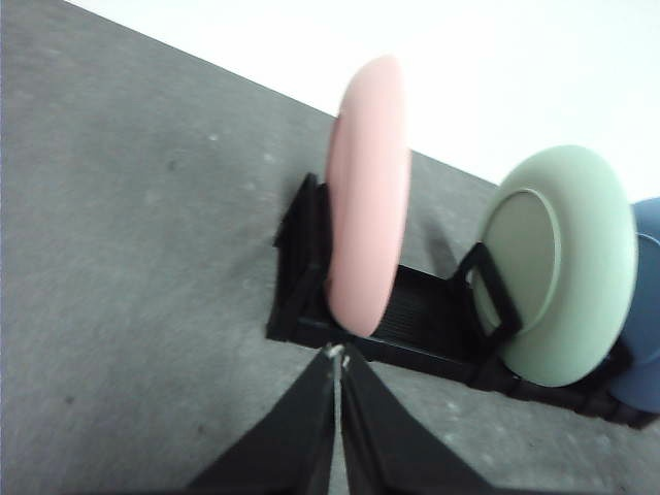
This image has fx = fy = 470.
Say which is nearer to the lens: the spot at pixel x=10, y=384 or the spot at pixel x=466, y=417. The spot at pixel x=10, y=384
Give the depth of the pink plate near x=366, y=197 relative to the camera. 26.3cm
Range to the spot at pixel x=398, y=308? 43.7cm
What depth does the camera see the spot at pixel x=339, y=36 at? 66.4cm
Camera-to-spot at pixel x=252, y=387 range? 31.2cm
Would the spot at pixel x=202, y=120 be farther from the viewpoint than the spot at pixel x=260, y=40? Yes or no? No
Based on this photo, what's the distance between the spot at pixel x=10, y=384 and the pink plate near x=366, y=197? 21.5cm
